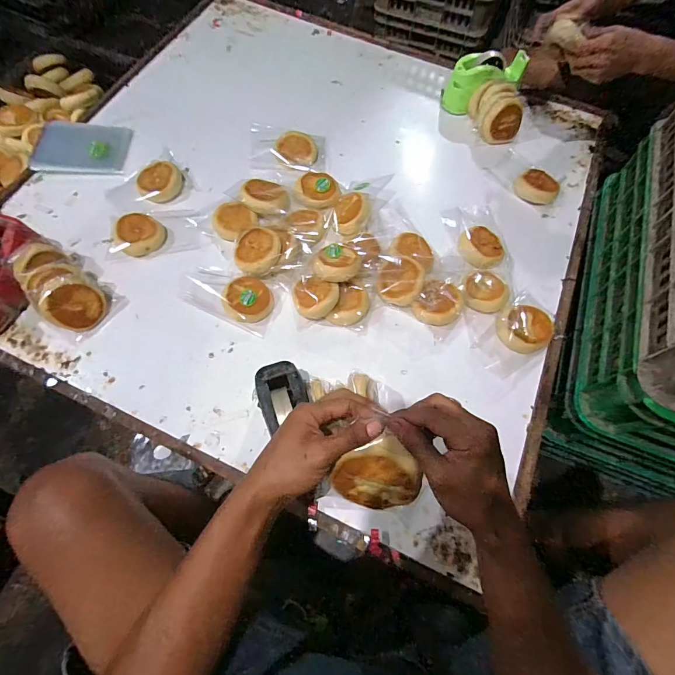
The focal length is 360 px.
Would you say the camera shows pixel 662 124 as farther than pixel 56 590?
Yes

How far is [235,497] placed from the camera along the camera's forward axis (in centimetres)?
33.0

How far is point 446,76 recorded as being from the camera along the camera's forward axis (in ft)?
3.265

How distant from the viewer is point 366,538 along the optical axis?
565 mm

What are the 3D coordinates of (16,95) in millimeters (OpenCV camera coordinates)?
(-827, -624, 933)

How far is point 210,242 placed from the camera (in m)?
0.756

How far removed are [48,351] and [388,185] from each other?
0.779 m

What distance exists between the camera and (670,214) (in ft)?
1.806

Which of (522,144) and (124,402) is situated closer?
(124,402)

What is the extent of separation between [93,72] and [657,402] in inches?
59.06

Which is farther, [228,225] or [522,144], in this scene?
[522,144]

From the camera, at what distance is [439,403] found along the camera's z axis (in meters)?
0.356

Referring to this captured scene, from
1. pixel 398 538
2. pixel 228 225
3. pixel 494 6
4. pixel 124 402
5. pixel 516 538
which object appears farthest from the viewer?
pixel 494 6

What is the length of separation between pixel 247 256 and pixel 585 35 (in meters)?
0.768

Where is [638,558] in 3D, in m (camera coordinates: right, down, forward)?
(0.344, 0.252, 0.413)

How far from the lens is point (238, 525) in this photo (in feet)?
1.061

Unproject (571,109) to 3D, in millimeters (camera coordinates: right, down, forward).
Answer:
(615, -599, 950)

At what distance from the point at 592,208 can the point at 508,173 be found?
0.196 meters

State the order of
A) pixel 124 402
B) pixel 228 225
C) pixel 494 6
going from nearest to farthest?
pixel 124 402 → pixel 228 225 → pixel 494 6

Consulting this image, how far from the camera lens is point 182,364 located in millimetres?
683

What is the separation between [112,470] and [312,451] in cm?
23.8

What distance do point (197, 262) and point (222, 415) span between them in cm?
32.0

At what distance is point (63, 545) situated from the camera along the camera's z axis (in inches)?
13.81
